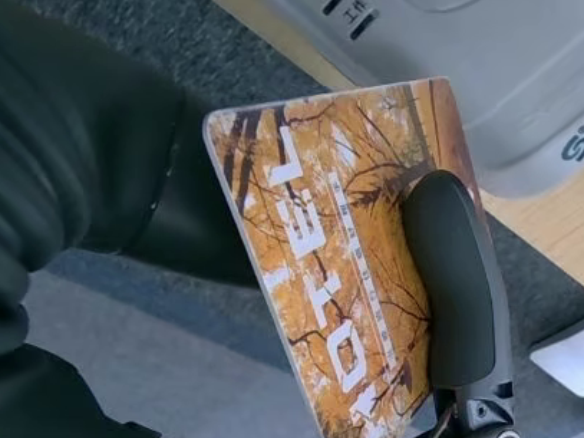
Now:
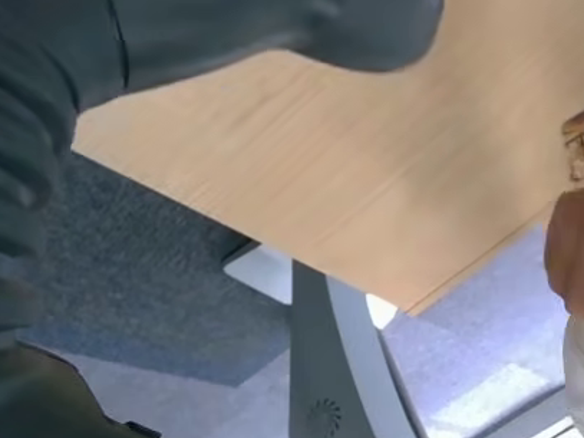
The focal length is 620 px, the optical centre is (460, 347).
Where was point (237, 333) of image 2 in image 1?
[524, 417]
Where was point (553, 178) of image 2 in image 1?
out of view
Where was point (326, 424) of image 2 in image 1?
out of view
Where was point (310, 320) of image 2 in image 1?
out of view
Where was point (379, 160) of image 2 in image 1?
out of view
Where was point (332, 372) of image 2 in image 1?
out of view
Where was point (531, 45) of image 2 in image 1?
out of view
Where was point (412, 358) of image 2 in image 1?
out of view
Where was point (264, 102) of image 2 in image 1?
out of view
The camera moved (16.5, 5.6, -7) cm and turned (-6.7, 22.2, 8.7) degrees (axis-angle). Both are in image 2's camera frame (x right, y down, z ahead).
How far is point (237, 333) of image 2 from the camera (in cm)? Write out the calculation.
In image 1: (524, 417)
Lens distortion: small
Without the rotation = (524, 417) rotated by (6.7, -22.2, -8.7) degrees = (284, 353)
Disparity in x = 284 - 237 = 47 px
Pixels from centre = 284 - 460 = -176 px
Depth = (focal length × move right - pixels from centre × move ahead) / disparity = (620 × 16.5 - (-176) × (-7)) / 47 = (10230 - 1232) / 47 = 8998 / 47 = 191.4 cm
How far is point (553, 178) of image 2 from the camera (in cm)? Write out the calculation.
In image 1: out of view, so can't triangulate
Depth by eye ≈ 55.6 cm
